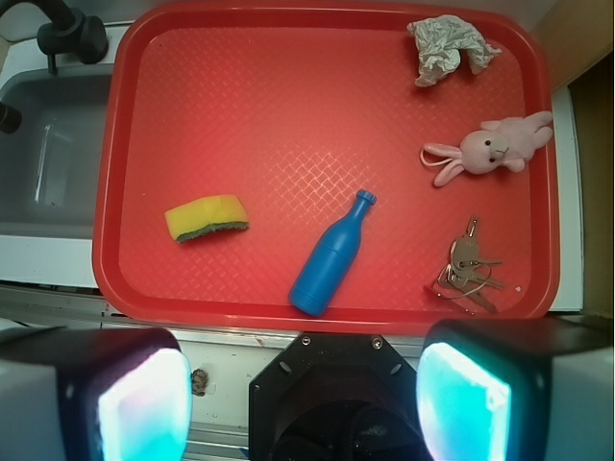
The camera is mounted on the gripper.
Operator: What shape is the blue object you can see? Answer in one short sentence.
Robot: It is shaped like a bottle, with a wide body that tapers to a narrow neck.
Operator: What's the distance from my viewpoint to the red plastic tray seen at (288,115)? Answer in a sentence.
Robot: The red plastic tray seen at (288,115) lies at roughly 0.296 m from the camera.
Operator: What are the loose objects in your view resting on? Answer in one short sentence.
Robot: They are resting on a red tray with rounded corners.
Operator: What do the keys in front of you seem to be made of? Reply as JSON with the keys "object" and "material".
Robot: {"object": "keys", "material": "metal"}
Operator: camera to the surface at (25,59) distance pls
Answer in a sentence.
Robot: Along the camera's viewing axis, the surface at (25,59) is 0.328 m out.
